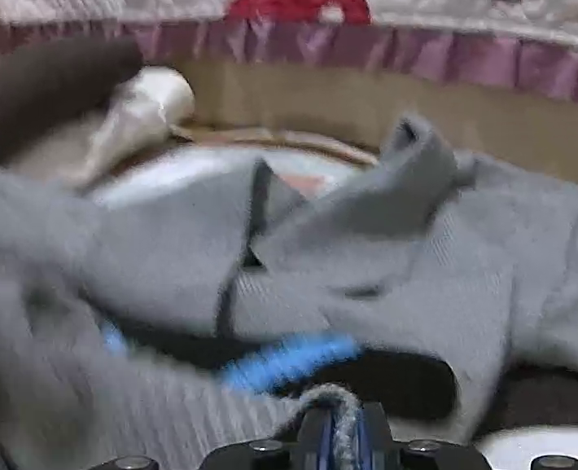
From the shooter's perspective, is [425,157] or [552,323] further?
[425,157]

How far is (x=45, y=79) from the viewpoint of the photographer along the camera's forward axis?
0.548m

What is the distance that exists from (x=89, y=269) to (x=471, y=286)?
23.2 cm

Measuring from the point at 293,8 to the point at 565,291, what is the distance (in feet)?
1.255

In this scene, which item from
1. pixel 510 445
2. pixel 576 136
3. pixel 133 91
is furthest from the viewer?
pixel 133 91

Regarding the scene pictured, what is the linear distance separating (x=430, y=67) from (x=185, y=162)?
10.63 inches

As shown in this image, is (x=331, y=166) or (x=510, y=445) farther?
(x=331, y=166)

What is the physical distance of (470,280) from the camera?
353 millimetres

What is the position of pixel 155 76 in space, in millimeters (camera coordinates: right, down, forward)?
(-149, -175, 646)

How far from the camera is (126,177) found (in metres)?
0.621

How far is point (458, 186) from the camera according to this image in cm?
43.3

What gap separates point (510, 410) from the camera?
286 millimetres

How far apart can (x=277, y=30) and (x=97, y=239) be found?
0.315 meters

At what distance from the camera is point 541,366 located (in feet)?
1.014

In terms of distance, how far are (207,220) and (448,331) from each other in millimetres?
167

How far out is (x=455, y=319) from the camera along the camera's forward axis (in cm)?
32.4

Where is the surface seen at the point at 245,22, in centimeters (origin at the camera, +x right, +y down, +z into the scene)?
(-4.9, -22.3, 61.2)

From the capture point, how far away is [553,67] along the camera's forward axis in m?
0.448

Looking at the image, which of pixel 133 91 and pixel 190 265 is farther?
pixel 133 91

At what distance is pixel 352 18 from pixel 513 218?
0.828 feet

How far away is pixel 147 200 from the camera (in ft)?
1.312

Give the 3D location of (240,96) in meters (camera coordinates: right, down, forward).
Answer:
(-0.056, -0.156, 0.672)

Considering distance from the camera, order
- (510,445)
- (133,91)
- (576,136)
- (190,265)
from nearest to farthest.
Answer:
(510,445) < (190,265) < (576,136) < (133,91)
